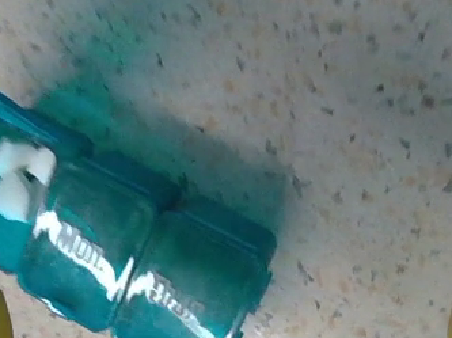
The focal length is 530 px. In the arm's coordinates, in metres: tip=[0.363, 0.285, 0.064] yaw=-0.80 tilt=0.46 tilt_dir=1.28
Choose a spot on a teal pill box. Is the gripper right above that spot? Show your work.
Teal pill box: pixel (124, 261)
Where the gripper would land: (258, 260)
Gap right in the image ≈ -0.033 m
Gap up in the image ≈ -0.002 m
Image right, in the arm's axes = (cos(yaw), sin(yaw)) = (cos(-0.80), sin(-0.80)) = (0.697, -0.717)
Image up, in the arm's axes = (-sin(yaw), cos(yaw)) = (0.717, 0.697)
Move = gap right × image right + gap up × image up = -0.033 × (0.697, -0.717) + (-0.002) × (0.717, 0.697) = (-0.024, 0.022) m
Goal = tip + move = (0.363, 0.285) + (-0.024, 0.022) = (0.339, 0.307) m
Distance to move = √((-0.024)² + 0.022²) = 0.033 m
Lined up (within 0.02 m)? 0.033 ≥ 0.02, so no
